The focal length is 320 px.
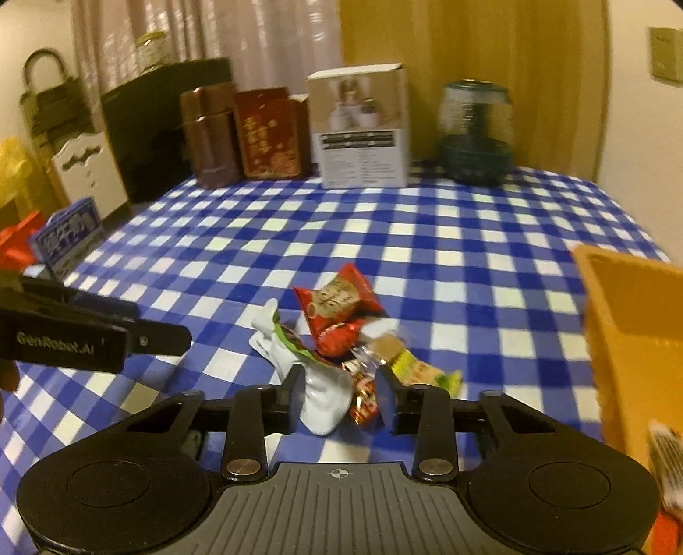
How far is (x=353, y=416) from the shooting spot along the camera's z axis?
0.597ft

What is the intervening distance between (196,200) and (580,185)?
696 mm

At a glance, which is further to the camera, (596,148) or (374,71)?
(596,148)

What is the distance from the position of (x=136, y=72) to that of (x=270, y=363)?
1.91m

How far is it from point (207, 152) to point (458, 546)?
61.0 centimetres

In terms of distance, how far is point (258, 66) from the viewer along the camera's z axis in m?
1.24

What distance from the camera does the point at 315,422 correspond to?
18.3cm

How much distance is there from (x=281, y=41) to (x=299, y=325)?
1.42m

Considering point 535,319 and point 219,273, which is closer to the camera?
point 535,319

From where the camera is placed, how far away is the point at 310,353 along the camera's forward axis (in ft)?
0.62

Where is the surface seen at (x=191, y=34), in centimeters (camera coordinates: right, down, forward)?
(-68.8, -114.9, 110.0)

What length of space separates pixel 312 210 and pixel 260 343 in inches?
9.33

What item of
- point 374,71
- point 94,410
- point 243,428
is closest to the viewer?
point 243,428

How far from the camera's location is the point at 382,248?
1.135ft

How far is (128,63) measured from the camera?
1.25 m

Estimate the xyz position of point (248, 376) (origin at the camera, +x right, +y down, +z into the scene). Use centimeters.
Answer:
(-6.7, 7.1, 22.3)

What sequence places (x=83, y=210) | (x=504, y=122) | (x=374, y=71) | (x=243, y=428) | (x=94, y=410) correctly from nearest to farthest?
(x=243, y=428)
(x=94, y=410)
(x=374, y=71)
(x=504, y=122)
(x=83, y=210)

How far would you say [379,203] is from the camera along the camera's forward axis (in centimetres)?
43.5

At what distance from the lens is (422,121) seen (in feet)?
1.73

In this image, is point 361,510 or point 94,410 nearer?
point 361,510

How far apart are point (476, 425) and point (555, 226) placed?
1.255 feet

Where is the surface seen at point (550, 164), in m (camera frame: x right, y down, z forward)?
(0.399, -0.221, 0.512)

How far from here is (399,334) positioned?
23.3cm
